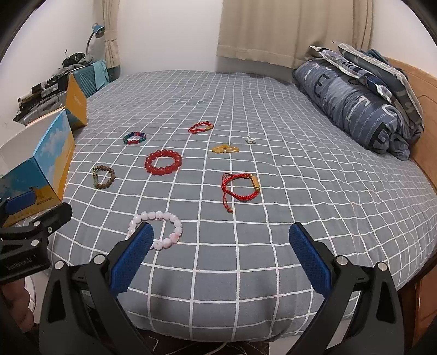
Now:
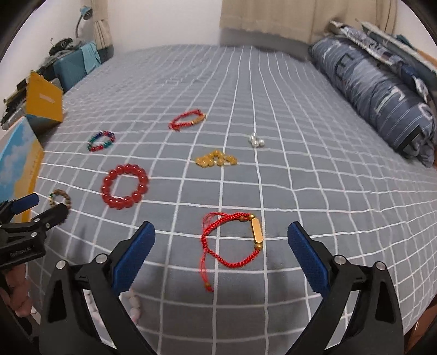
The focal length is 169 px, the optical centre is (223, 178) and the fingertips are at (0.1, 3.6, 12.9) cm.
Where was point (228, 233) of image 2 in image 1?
[238, 184]
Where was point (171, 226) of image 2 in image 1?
[201, 181]
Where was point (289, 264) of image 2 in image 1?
[278, 201]
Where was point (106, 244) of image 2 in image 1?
[153, 194]
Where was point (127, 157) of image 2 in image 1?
[161, 147]
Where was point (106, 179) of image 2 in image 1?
[148, 158]
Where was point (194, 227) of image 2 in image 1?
[216, 181]
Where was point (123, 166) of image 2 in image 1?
[160, 151]
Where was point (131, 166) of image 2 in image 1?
[167, 151]
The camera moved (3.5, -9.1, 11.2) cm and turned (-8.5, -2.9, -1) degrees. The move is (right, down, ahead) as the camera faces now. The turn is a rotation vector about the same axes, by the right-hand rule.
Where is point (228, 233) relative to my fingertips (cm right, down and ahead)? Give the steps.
Match in image 1: (238, 184)
Lens distortion: small
Without the rotation = (238, 184) rotated by (8.5, 2.9, 1) degrees = (247, 159)
Parallax in y = 159 - 233 = -74 px
Pixels from centre = 159 - 178 = -19 px
Depth = (focal length * move down - pixels from centre * move ahead) / parallax = (169 * (-9.1) - (-19) * 11.2) / (-74) = (-1537.9 - (-212.8)) / (-74) = -1325.1 / (-74) = 17.9 cm
Right of the camera ≈ 0.6 cm
Down from the camera ≈ 6.1 cm
Offset = (right, down, depth) - fingertips = (0.6, 6.1, 17.9) - (0.1, 3.6, 12.9) = (0.5, 2.5, 5.0) cm
Between the fingers? no
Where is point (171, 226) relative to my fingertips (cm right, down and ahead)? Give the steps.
Match in image 1: (201, 181)
Lens distortion: small
Without the rotation = (201, 181) rotated by (8.5, 2.9, 1) degrees = (210, 156)
Parallax in y = 156 - 226 = -70 px
Pixels from centre = 156 - 178 = -22 px
Depth = (focal length * move down - pixels from centre * move ahead) / parallax = (169 * (-9.1) - (-22) * 11.2) / (-70) = (-1537.9 - (-246.4)) / (-70) = -1291.5 / (-70) = 18.4 cm
Right of the camera ≈ -5.9 cm
Down from the camera ≈ 5.6 cm
Offset = (right, down, depth) - fingertips = (-5.9, 5.6, 18.4) - (0.1, 3.6, 12.9) = (-6.0, 2.0, 5.5) cm
Between the fingers? no
